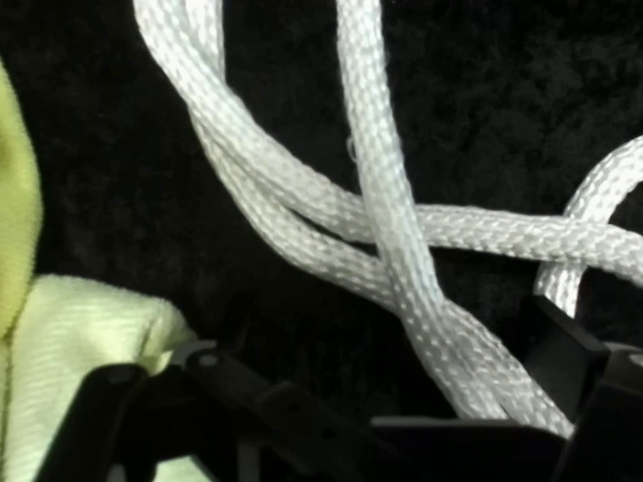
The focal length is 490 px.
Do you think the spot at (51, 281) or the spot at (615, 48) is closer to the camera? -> the spot at (51, 281)
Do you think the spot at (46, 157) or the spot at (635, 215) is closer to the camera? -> the spot at (46, 157)
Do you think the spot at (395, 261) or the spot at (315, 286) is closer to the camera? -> the spot at (395, 261)
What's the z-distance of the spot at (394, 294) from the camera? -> 15.1 cm
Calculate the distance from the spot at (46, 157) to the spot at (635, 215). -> 20.2 cm
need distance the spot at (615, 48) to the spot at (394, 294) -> 11.7 cm
